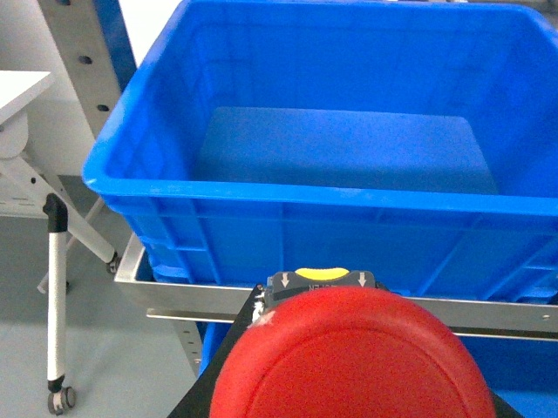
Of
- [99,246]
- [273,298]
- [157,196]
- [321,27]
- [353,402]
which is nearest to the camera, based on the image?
[353,402]

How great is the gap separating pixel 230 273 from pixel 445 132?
38.0cm

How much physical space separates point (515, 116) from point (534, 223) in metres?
0.241

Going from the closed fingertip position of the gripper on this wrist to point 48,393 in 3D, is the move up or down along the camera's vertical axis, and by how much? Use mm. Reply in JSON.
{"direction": "down", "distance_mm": 469}

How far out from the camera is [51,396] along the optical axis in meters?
0.958

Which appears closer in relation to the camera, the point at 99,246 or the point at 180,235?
the point at 180,235

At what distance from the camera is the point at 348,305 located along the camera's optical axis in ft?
0.245

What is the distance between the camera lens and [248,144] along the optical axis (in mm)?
496

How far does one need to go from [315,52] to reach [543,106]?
27.3 cm

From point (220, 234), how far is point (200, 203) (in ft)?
0.128

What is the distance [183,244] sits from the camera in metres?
0.291

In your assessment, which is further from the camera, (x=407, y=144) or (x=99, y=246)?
(x=99, y=246)

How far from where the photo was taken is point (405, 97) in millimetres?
513

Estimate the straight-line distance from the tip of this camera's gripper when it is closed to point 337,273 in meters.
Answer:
0.009

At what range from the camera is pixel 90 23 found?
298mm

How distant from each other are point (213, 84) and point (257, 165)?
0.465 ft

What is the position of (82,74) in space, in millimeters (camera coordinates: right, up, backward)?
(-190, 134, -329)

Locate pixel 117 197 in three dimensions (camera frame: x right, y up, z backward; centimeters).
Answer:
(-11.3, 1.3, -23.5)

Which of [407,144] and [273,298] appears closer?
[273,298]

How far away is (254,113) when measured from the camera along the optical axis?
531 millimetres

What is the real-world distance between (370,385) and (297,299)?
23 mm

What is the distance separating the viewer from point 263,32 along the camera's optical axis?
45.0 cm

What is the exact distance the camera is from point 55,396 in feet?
3.123

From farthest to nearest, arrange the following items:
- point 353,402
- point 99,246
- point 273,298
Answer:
point 99,246, point 273,298, point 353,402

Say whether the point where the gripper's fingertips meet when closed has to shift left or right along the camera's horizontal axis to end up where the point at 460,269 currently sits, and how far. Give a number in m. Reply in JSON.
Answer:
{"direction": "right", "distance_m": 0.138}

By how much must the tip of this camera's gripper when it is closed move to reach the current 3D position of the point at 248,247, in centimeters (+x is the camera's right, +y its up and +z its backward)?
(-3.9, -0.2, -18.6)

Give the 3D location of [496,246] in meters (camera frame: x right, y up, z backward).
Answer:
(0.160, -0.023, -0.268)
